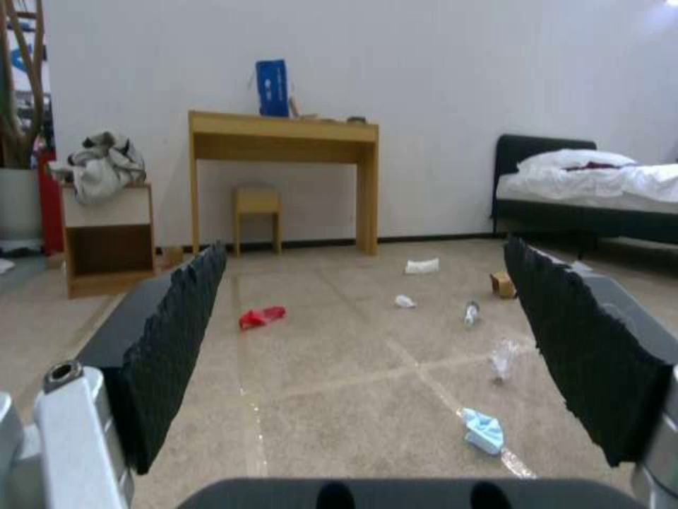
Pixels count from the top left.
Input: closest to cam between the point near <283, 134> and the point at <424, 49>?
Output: The point near <283, 134>.
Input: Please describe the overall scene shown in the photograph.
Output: The photograph shows a room with a pale wall and a beige floor on which several small pieces of litter are scattered. A wooden desk and a small cabinet stand towards the left and centre, while a bed with white bedding is on the right. The dark jaws of a gripper frame the view on both sides.
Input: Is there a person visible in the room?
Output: No, there is not.
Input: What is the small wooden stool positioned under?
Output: The small wooden stool is under the wooden desk.
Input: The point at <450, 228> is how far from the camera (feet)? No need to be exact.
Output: About 11 feet.
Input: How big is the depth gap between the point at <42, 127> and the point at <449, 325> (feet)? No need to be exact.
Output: About 4 feet.
